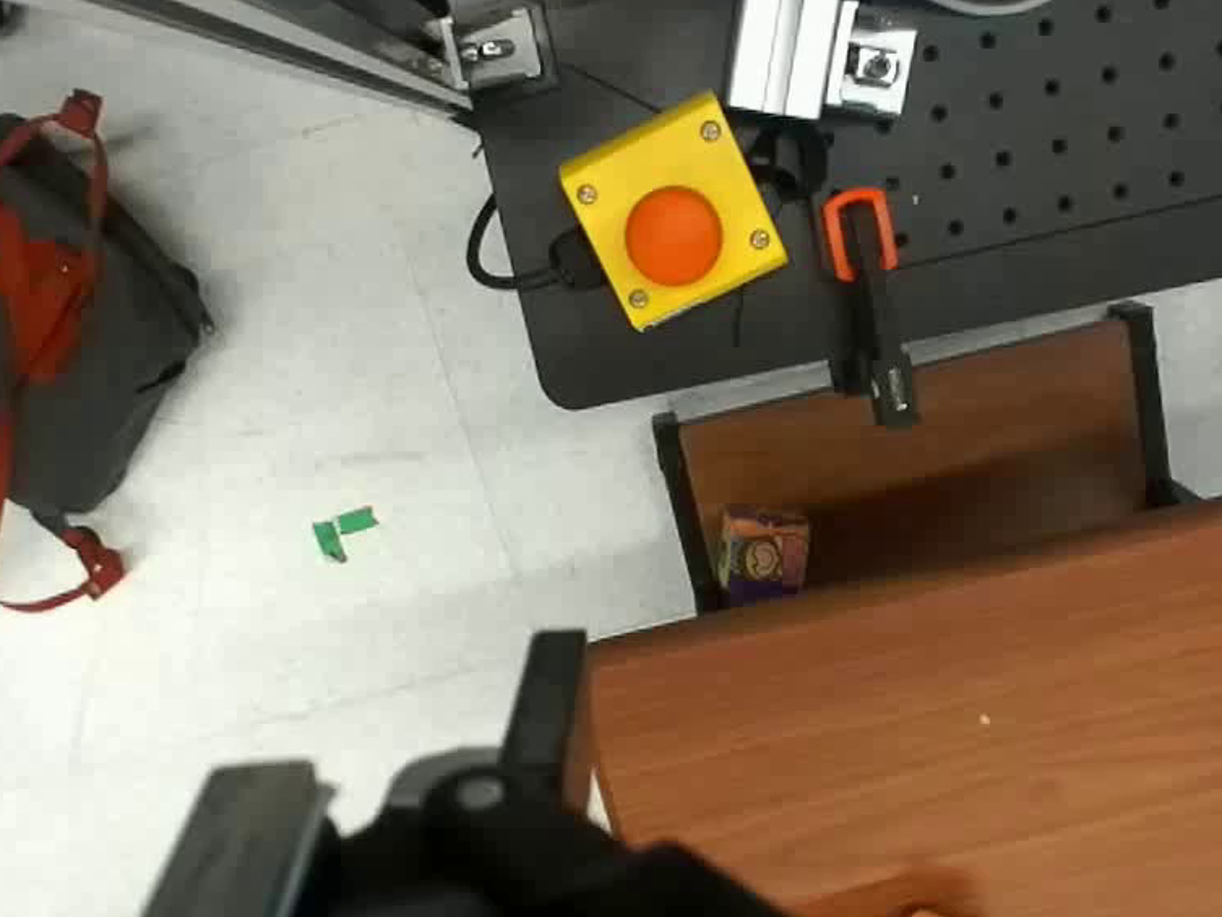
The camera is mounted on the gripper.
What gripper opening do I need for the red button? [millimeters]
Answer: Around 43 millimetres.
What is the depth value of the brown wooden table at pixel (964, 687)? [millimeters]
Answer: Around 571 millimetres.
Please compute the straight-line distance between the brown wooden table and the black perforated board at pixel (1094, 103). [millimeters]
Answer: Around 271 millimetres.
